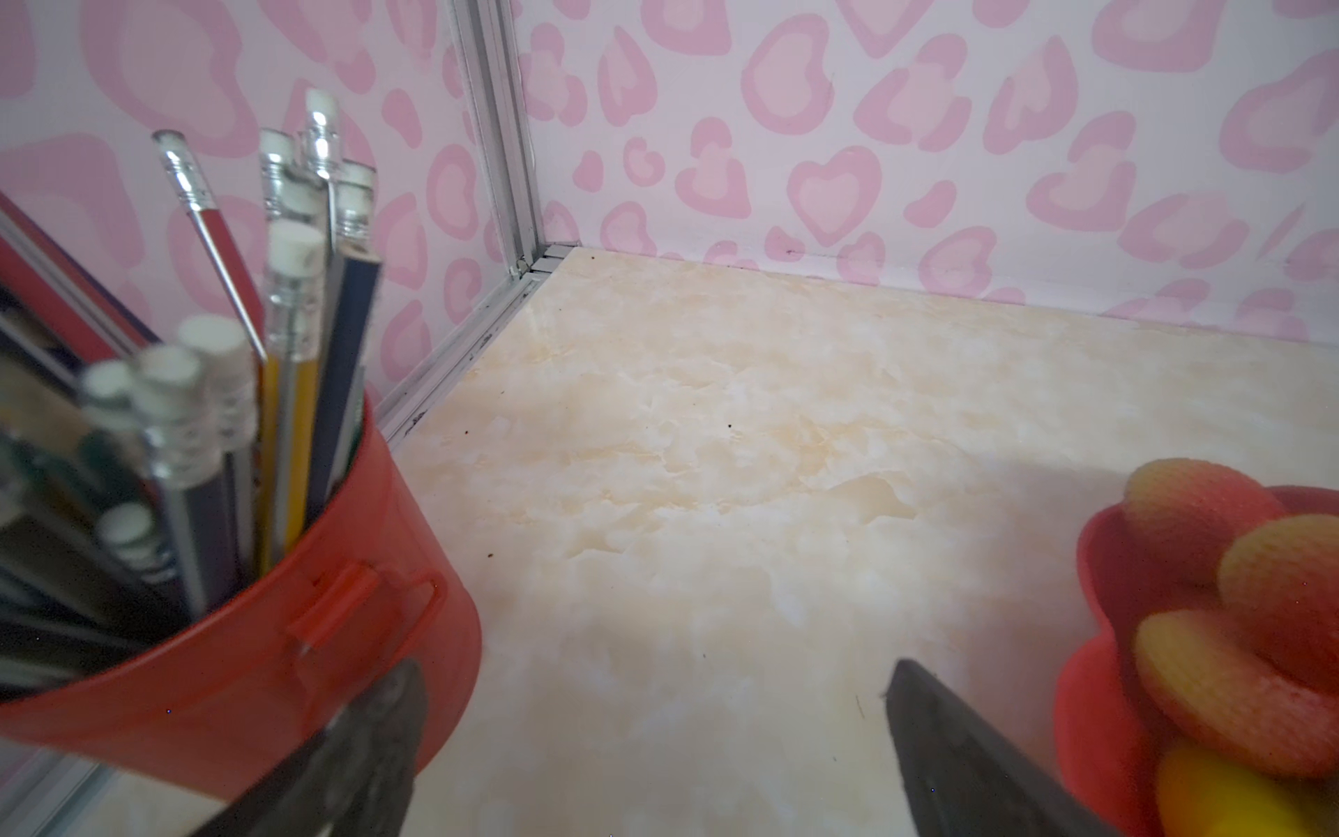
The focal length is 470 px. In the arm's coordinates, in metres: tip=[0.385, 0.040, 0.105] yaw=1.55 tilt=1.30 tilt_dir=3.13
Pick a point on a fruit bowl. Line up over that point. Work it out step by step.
Fruit bowl: pixel (1113, 734)
Where the gripper would land: (649, 807)
Offset right in the picture ≈ 0.146 m
Offset up in the picture ≈ 0.010 m
Picture right, in the arm's axes = (cos(yaw), sin(yaw)) = (cos(1.55), sin(1.55)) = (0.021, 1.000)
Picture up, in the arm's axes = (-sin(yaw), cos(yaw)) = (-1.000, 0.021)
Move = offset right · picture right + offset up · picture up = 0.146 · (0.021, 1.000) + 0.010 · (-1.000, 0.021) = (-0.007, 0.146) m
Target = tip + move = (0.385, 0.040) + (-0.007, 0.146) = (0.378, 0.186) m
Distance to move = √((-0.007)² + 0.146²) = 0.146 m
Lined up before the move (within 0.02 m)? 0.146 ≥ 0.02, so no
